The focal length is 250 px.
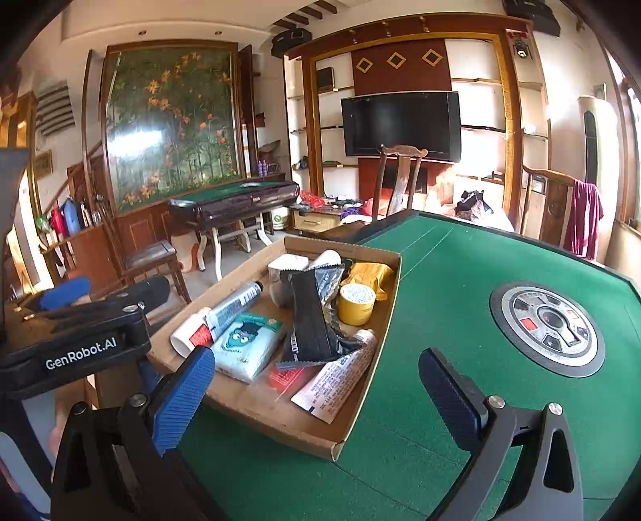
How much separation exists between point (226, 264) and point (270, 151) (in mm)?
1843

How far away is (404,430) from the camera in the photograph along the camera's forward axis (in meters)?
0.157

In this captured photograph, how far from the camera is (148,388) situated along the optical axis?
187mm

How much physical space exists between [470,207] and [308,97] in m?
2.172

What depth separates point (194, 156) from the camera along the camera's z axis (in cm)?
246.1

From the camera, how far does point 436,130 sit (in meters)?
1.671

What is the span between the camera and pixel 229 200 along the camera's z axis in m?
1.484

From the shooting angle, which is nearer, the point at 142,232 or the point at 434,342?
the point at 434,342

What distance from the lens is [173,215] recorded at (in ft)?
5.835

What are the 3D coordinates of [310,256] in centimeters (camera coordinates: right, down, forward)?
(-1.0, -3.5, 40.8)

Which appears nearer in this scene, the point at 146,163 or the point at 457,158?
the point at 457,158

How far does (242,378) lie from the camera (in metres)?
0.193

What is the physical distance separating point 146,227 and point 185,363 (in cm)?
282.0

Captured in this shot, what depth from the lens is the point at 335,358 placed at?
0.182 meters

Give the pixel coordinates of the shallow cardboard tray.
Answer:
(352, 416)

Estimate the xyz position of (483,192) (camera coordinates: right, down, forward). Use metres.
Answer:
(1.224, -0.620, 1.433)

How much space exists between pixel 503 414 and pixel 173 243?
2.573 metres
